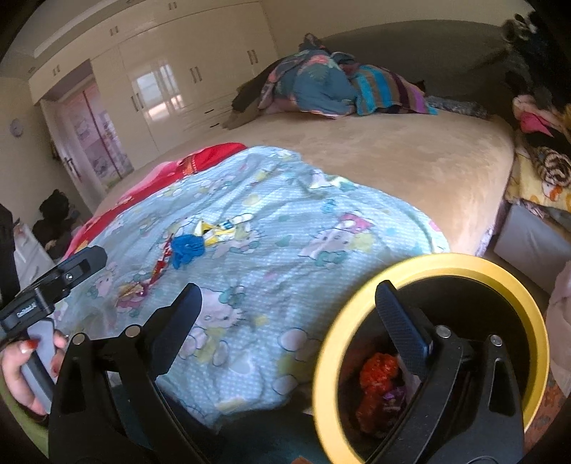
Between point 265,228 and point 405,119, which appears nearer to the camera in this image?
point 265,228

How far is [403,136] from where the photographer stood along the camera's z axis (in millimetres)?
599

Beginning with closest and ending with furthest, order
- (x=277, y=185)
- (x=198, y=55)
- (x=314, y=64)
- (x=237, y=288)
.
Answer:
(x=237, y=288), (x=277, y=185), (x=314, y=64), (x=198, y=55)

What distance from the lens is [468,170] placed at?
0.381 m

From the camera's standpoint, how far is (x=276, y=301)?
0.837 feet

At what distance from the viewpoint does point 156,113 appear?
2082 millimetres

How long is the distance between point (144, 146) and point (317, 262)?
2831 millimetres

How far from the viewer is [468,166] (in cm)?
38.8

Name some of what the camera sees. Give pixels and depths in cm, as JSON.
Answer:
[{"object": "bin", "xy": [357, 307], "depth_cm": 20.1}]

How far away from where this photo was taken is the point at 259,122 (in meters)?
1.338

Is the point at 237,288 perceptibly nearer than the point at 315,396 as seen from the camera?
No

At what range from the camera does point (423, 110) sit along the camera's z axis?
0.766 metres

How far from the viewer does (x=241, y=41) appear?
6.883ft

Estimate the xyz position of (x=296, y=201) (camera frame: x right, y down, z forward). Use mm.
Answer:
(20, -47, 394)

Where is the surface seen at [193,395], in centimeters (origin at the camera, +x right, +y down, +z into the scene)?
(-11.0, 20.1, 18.9)

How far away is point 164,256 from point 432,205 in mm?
512

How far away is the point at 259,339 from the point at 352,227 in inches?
7.77

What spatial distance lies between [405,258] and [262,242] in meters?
0.220
